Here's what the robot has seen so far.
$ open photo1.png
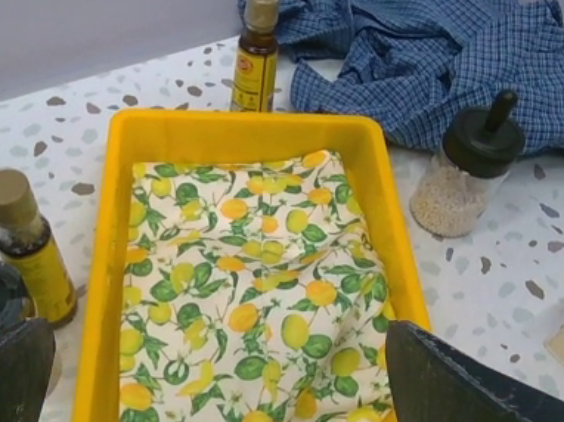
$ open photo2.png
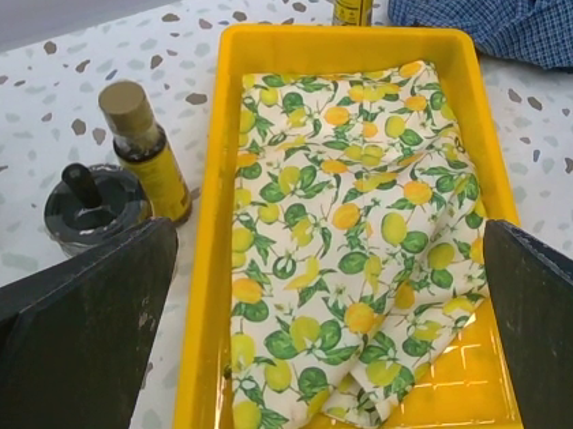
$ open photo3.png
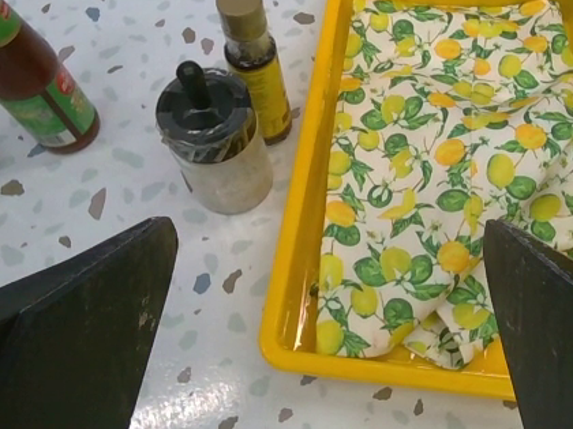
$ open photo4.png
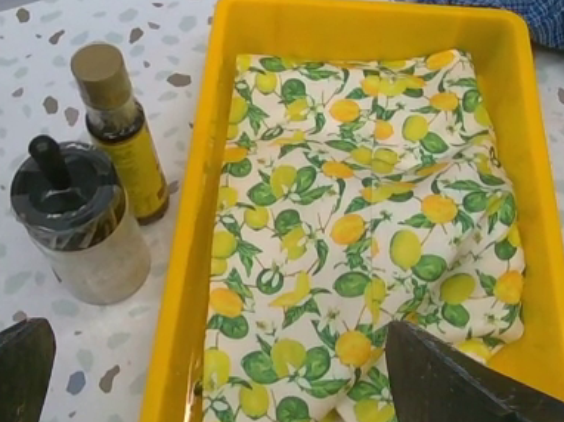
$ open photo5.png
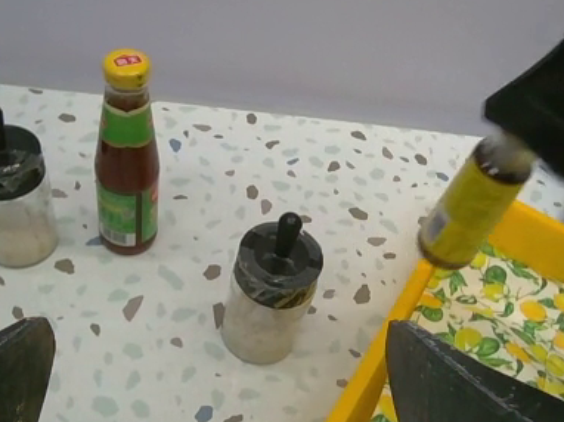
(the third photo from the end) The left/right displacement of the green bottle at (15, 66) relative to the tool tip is 222 mm left.
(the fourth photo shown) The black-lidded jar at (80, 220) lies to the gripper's left.
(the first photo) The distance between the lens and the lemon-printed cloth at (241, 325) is 411 mm.
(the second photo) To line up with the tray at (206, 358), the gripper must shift left.
